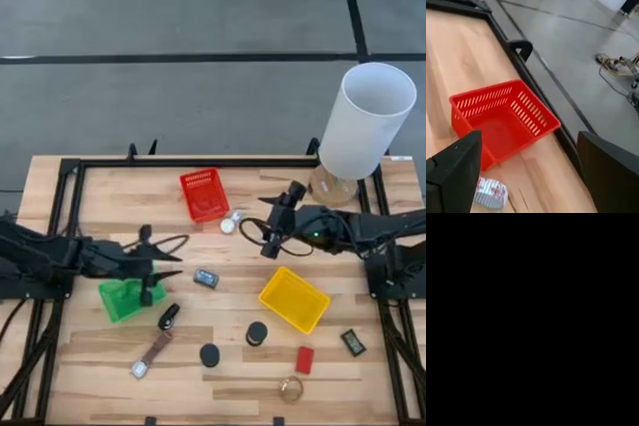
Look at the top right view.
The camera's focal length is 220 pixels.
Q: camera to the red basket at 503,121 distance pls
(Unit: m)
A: Somewhere near 0.397 m.
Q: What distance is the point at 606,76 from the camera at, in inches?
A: It's 123.8 in away.
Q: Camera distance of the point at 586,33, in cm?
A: Somewhere near 401.3 cm.
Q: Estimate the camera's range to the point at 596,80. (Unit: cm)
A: Looks like 292.0 cm.
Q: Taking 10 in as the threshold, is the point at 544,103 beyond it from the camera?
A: yes
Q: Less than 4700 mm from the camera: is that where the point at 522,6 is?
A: yes
